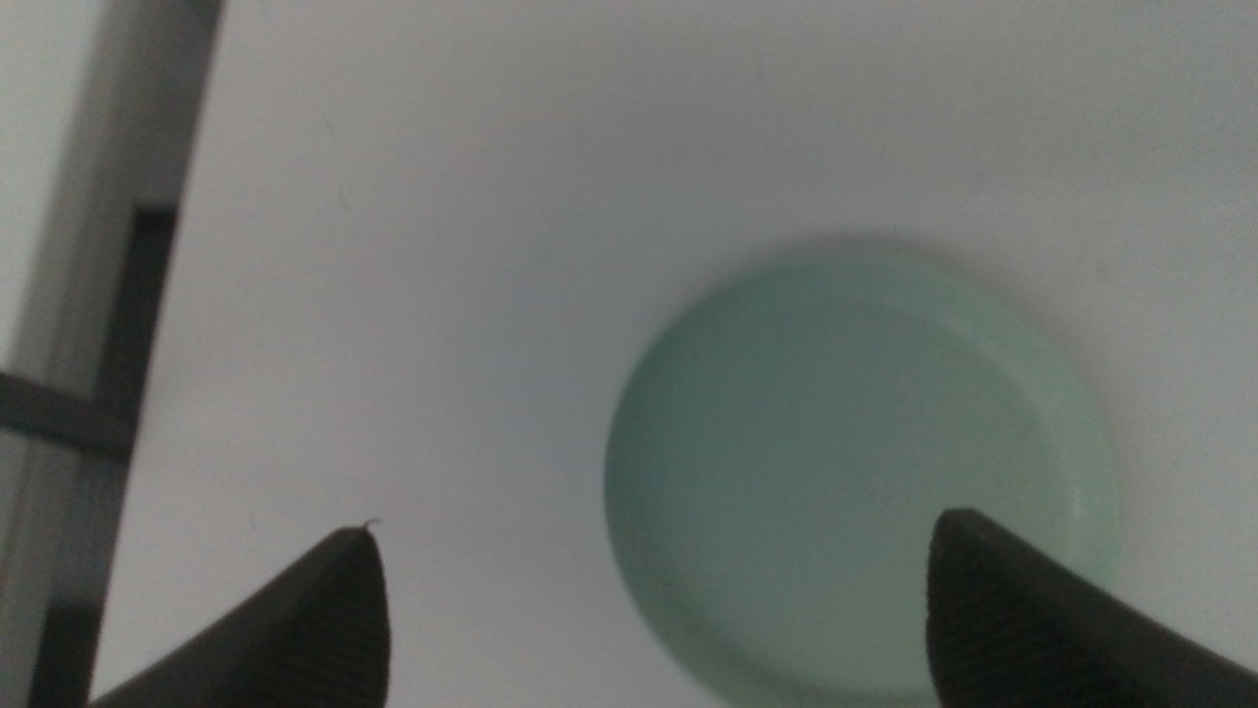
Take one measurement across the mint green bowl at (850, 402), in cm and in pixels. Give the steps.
Actual size: about 18.7 cm
Edge pixels: (647, 621), (1045, 340)
Size in the image = sqrt((1045 - 647)^2 + (621 - 340)^2) = 487 px
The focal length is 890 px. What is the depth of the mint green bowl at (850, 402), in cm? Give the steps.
Distance = focal length * actual size / size in the image = 890 * 18.7 / 487 = 34.2 cm
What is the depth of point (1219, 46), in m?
0.392
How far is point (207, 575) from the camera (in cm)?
34.1
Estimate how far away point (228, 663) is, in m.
0.082
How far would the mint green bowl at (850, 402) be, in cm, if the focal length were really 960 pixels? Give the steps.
Distance = focal length * actual size / size in the image = 960 * 18.7 / 487 = 36.9 cm
